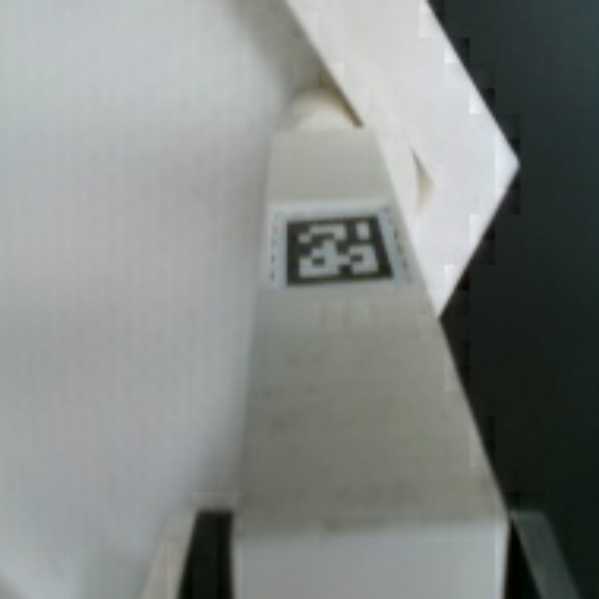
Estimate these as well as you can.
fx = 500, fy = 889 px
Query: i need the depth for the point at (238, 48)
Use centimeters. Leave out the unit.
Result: 17.4
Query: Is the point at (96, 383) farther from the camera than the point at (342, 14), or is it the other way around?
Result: point at (96, 383)
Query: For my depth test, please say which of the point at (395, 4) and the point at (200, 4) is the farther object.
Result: point at (200, 4)
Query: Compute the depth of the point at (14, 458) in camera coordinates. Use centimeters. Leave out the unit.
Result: 20.3
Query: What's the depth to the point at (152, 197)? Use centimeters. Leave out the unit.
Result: 18.4
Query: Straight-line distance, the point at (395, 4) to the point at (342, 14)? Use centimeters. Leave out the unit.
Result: 1.6
